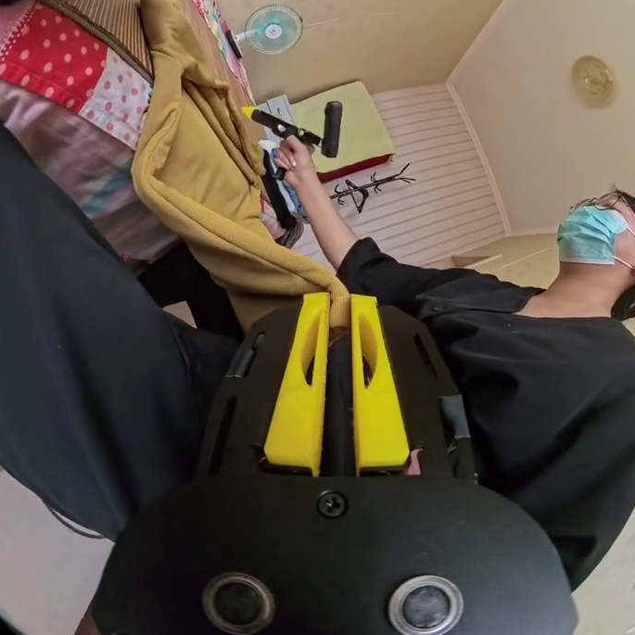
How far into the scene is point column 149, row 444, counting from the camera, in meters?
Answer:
0.127 m
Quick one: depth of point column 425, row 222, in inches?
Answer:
112.4 in
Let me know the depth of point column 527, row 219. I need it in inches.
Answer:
92.9 in
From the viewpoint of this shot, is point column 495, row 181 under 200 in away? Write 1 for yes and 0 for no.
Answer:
1
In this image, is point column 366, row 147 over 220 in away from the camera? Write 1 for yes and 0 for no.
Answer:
0
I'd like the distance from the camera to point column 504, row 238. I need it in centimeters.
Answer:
272.8 cm
